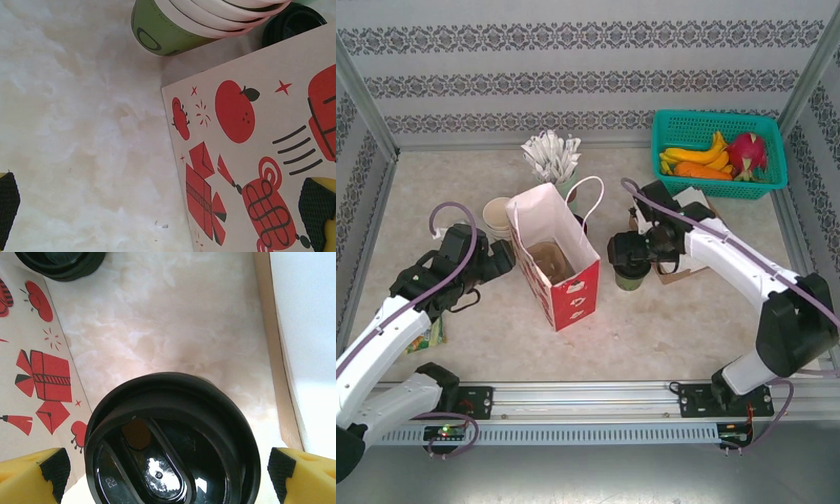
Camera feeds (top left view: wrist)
> Checking: how far is the bag seen at (293, 148) from my camera right now? (in mm) Leave out the unit.
133
> left/right distance from the fingertips to the bag seen at (293, 148)
(in mm)
right 63
